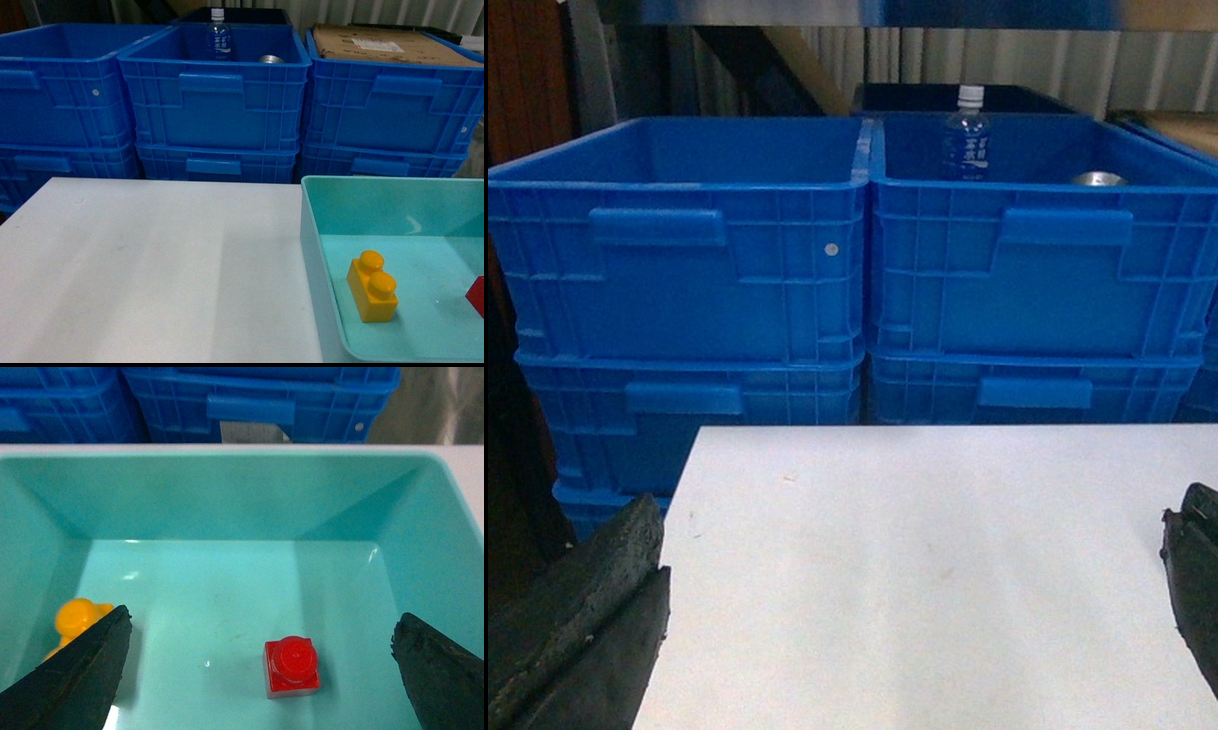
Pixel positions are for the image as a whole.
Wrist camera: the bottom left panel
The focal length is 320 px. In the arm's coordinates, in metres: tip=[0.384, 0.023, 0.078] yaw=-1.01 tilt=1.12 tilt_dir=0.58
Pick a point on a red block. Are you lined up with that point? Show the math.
Red block: at (292, 666)
Going straight down, the gripper lands at: (255, 698)
Offset right in the picture ≈ 0.020 m
Offset up in the picture ≈ 0.007 m
Picture right, in the arm's axes = (cos(yaw), sin(yaw)) = (cos(-1.01), sin(-1.01)) = (0.532, -0.847)
Picture up, in the arm's axes = (-sin(yaw), cos(yaw)) = (0.847, 0.532)
Move = offset right · picture right + offset up · picture up = 0.020 · (0.532, -0.847) + 0.007 · (0.847, 0.532) = (0.017, -0.013) m
Goal = tip + move = (0.384, 0.023) + (0.017, -0.013) = (0.401, 0.010) m
Length of the move = √(0.017² + (-0.013)²) = 0.021 m
Lined up (within 0.02 m)? 0.021 ≥ 0.02, so no
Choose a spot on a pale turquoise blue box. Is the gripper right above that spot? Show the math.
Pale turquoise blue box: at (212, 499)
Going straight down, the gripper lands at: (255, 698)
Offset right in the picture ≈ -0.031 m
Offset up in the picture ≈ 0.133 m
Picture right, in the arm's axes = (cos(yaw), sin(yaw)) = (cos(-1.01), sin(-1.01)) = (0.532, -0.847)
Picture up, in the arm's axes = (-sin(yaw), cos(yaw)) = (0.847, 0.532)
Move = offset right · picture right + offset up · picture up = -0.031 · (0.532, -0.847) + 0.133 · (0.847, 0.532) = (0.096, 0.097) m
Goal = tip + move = (0.384, 0.023) + (0.096, 0.097) = (0.480, 0.120) m
Length of the move = √(0.096² + 0.097²) = 0.136 m
Lined up (within 0.02 m)? 0.136 ≥ 0.02, so no
